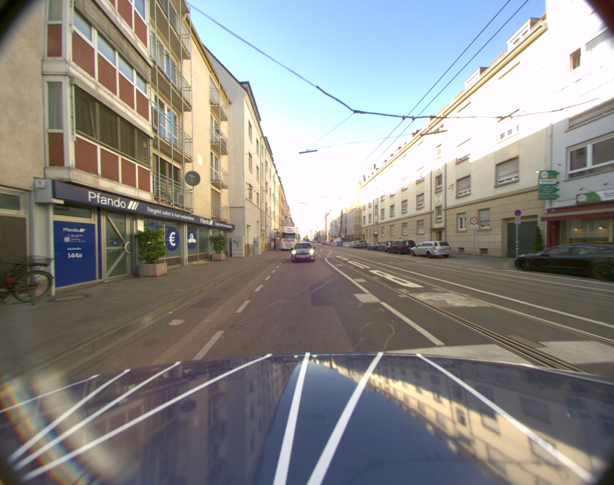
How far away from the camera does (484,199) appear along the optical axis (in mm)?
17456

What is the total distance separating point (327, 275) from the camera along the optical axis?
34.1ft

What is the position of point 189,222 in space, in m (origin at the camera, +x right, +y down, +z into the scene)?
(-6.39, -1.21, 11.57)

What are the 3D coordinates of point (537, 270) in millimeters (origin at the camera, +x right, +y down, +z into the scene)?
(10889, 1214, 10222)

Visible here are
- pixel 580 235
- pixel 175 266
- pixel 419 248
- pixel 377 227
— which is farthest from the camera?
pixel 377 227

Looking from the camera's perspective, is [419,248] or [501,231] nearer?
[501,231]

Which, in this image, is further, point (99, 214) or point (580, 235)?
point (580, 235)

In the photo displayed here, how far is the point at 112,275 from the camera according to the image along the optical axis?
7.78 metres

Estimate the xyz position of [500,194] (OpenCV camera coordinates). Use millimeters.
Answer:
(14400, -3769, 16115)

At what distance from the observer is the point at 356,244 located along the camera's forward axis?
43.5 meters

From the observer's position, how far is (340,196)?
252 feet

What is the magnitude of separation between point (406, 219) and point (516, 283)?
2424cm

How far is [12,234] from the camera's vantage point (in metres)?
4.90

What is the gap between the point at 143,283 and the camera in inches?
312

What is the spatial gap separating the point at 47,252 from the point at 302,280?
291 inches

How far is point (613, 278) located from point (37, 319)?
16744 mm

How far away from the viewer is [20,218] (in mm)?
5014

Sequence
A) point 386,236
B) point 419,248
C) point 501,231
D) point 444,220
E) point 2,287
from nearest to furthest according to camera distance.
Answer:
point 2,287, point 501,231, point 419,248, point 444,220, point 386,236

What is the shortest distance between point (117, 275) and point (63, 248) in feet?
7.68

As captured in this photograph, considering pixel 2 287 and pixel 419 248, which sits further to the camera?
pixel 419 248

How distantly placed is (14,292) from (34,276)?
49 cm

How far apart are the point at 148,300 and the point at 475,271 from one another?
14093 millimetres

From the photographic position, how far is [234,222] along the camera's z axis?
19698 millimetres
